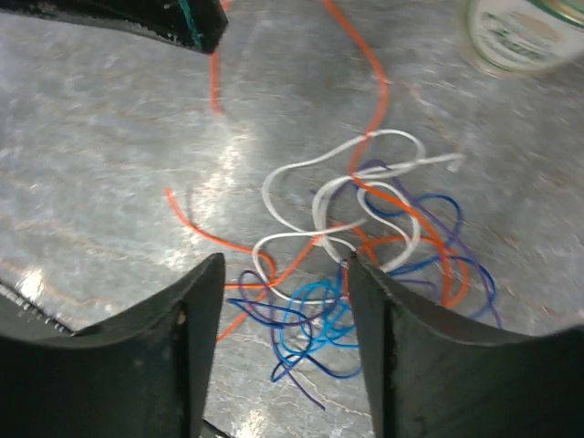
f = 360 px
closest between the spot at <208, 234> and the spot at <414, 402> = spot at <414, 402>
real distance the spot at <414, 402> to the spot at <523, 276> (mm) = 171
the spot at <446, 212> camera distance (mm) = 207
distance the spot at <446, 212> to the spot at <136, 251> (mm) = 199
